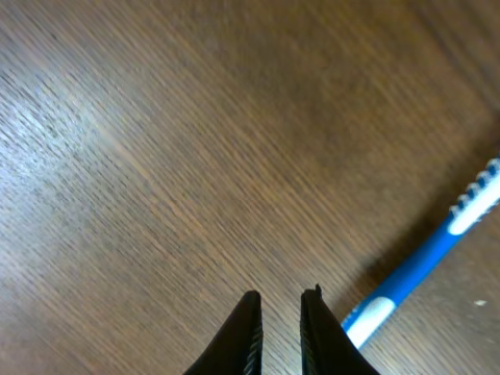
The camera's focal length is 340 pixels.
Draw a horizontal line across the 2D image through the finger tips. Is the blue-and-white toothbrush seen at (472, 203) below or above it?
above
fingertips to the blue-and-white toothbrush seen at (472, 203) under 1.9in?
no
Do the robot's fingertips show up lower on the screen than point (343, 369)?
no
